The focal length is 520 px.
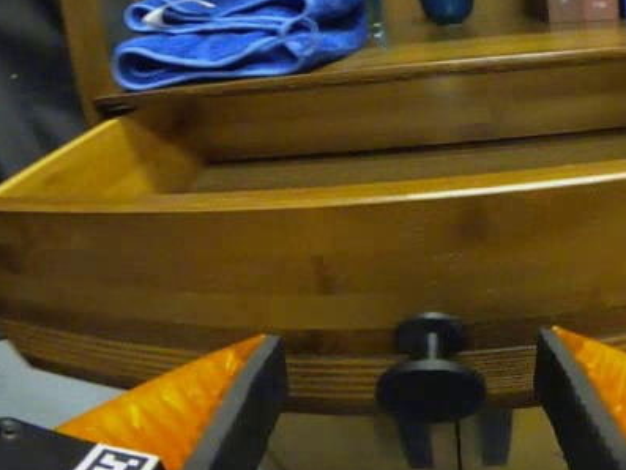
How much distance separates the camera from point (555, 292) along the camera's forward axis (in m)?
0.166

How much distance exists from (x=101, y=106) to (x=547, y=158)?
36.5 centimetres

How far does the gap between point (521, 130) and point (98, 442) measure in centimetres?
42.2

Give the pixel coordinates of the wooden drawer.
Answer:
(462,253)

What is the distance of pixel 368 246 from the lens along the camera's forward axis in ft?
0.554

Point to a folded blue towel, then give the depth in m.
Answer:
(238,33), 0.342 m

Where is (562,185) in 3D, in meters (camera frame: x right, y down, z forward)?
(0.075, -0.015, 0.143)

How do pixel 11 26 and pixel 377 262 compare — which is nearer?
pixel 377 262

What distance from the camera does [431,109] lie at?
42.4cm

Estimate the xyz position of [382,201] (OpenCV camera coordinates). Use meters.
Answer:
(0.021, -0.012, 0.158)

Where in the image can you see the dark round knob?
[431, 379]

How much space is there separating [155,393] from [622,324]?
160 millimetres

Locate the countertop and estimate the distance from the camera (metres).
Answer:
(557, 48), 0.298 metres

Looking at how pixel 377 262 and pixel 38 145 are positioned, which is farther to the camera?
pixel 38 145

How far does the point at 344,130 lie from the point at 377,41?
10.3 centimetres

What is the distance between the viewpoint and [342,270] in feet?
0.579

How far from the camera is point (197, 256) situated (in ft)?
0.617

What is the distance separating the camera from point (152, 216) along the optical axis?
18.3 centimetres

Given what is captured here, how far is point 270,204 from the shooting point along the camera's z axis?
0.170 m

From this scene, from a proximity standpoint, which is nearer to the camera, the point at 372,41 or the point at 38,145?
the point at 372,41

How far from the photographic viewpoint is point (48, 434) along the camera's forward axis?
8.6 cm
